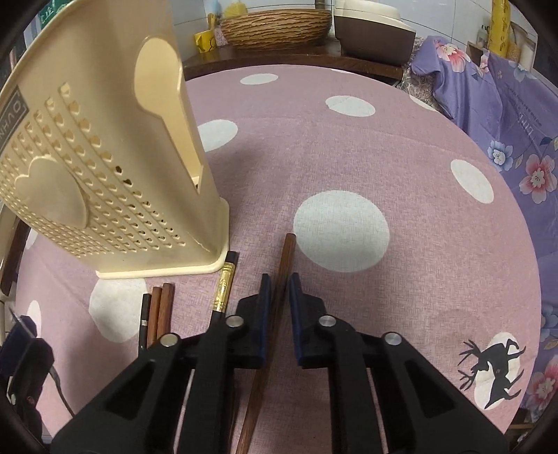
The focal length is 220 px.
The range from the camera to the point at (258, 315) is 8.6cm.
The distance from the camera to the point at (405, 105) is 25.5cm.
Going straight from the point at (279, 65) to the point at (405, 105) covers 28.5cm.
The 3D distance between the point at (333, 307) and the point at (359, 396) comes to 7.8cm.
